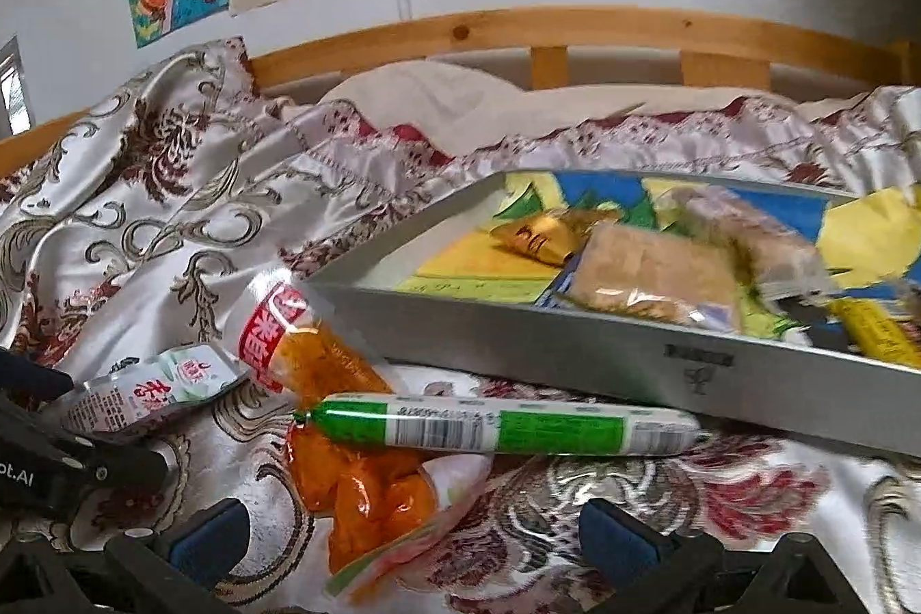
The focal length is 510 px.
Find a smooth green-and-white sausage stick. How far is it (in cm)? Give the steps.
Location: (505, 432)
Opposite edges: (501, 452), (504, 399)
Size in the image = √((504 - 501)² + (452 - 399)²) = 53 px
Actual size ≈ 1.7 cm
Depth = focal length · actual size / size in the image = 510 · 1.7 / 53 = 16.4 cm
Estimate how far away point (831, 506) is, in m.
0.128
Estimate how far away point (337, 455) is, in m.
0.172
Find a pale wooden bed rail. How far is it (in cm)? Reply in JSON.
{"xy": [545, 31], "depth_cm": 49.8}
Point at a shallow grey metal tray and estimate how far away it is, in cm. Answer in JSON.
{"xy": [612, 347], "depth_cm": 16.9}
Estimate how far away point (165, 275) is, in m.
0.307
